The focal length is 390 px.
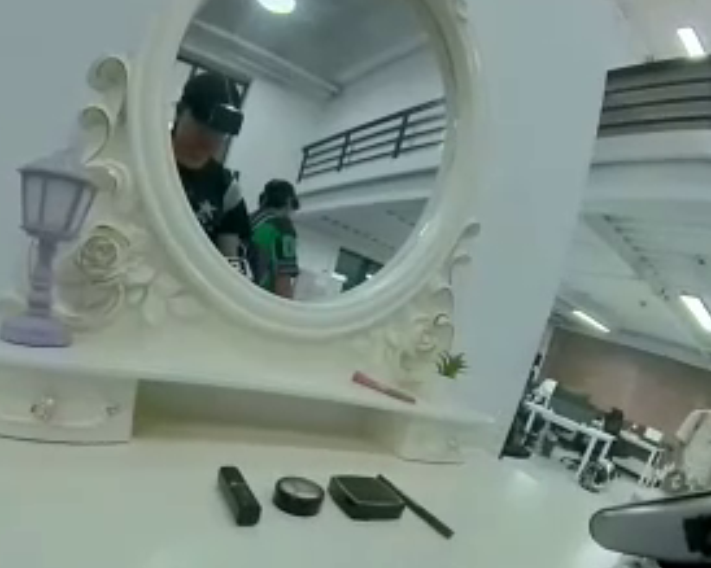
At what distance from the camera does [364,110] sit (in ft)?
17.947

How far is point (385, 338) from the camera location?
652 millimetres

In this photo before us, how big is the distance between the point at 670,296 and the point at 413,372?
466.7 cm

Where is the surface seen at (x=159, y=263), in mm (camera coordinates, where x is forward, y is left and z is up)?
(468, 240, 35)

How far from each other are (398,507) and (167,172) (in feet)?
1.507

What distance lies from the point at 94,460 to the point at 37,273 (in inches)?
7.67

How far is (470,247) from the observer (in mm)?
728

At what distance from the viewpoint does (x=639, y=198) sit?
252.6 cm

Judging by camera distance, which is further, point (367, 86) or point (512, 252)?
point (367, 86)

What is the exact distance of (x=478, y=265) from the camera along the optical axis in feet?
2.445

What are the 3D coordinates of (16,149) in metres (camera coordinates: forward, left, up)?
(0.434, 0.431, 0.210)

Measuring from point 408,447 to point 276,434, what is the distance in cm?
20.3

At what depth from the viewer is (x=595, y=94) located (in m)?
0.981

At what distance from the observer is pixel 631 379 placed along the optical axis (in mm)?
4773

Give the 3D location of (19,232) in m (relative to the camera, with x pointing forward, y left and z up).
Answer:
(0.442, 0.438, 0.100)

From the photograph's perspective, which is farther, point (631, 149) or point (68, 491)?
point (631, 149)

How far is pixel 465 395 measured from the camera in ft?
2.533

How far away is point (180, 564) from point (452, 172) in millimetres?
702

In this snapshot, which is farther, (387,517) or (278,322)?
(278,322)

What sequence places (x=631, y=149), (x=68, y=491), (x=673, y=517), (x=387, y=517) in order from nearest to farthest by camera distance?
(x=673, y=517) → (x=68, y=491) → (x=387, y=517) → (x=631, y=149)

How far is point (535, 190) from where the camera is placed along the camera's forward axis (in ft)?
2.749

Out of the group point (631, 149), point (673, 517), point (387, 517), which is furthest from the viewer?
point (631, 149)

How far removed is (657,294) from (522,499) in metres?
4.557
